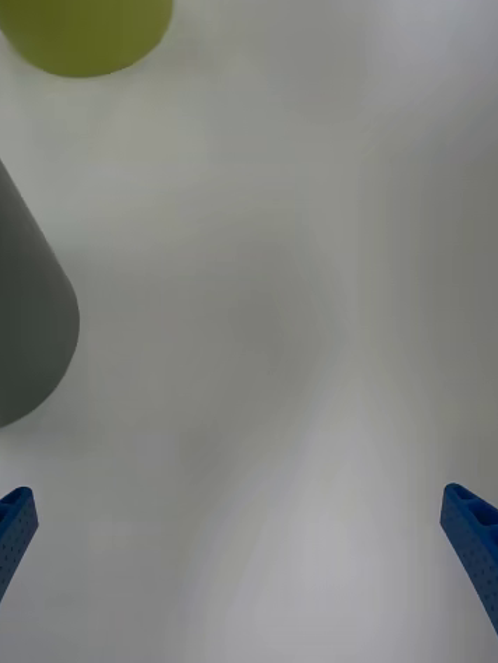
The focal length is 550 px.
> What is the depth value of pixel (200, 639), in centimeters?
35.6 cm.
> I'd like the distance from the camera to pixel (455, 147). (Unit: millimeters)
469 mm.
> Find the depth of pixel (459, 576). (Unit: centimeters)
36.8 cm.
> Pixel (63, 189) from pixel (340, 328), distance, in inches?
10.0 in.
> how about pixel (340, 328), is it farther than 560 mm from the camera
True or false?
False.
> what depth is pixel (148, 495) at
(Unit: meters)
0.384 m.
